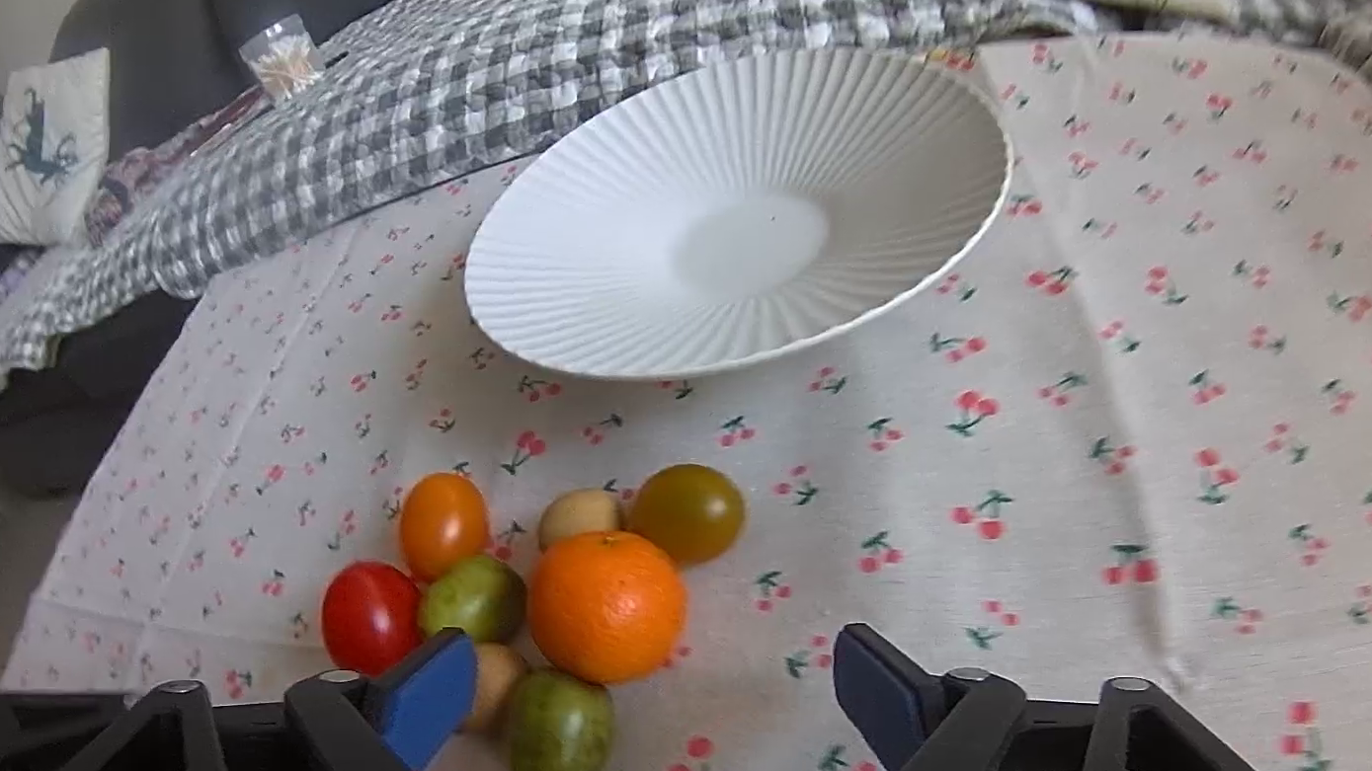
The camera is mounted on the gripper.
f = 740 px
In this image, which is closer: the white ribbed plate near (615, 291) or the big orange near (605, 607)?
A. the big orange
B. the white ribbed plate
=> A. the big orange
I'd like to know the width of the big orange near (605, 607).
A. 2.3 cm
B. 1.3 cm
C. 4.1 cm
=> C. 4.1 cm
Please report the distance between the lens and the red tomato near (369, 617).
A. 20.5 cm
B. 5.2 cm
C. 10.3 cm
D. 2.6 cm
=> A. 20.5 cm
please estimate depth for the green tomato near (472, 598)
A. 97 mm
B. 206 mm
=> B. 206 mm
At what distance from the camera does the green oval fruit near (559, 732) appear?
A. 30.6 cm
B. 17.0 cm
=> B. 17.0 cm
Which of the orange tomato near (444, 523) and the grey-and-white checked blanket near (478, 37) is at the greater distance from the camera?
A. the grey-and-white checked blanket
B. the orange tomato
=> A. the grey-and-white checked blanket
